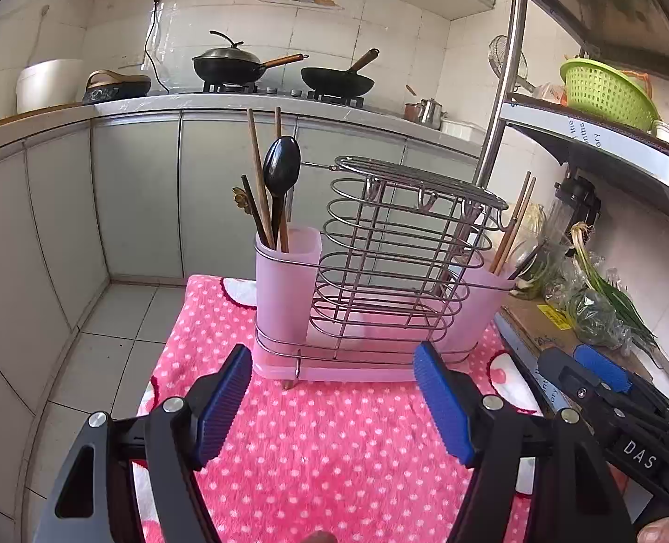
The surface at (385, 42) appears at a camera distance of one hundred fifteen centimetres.
The 3D distance between the surface at (411, 56) and the surface at (264, 69) comes to eighty-five centimetres.
The range from the camera to the surface at (565, 185) is fifty-four centimetres.
In camera coordinates, the surface at (258, 159) has a depth of twenty-three centimetres.
Between the surface at (411, 56) and the surface at (264, 69), the one that lies farther from the camera is the surface at (411, 56).
The depth of the surface at (449, 85) is one hundred twenty-three centimetres.
Seen from the camera, the surface at (546, 248) lies at a depth of fifty centimetres.
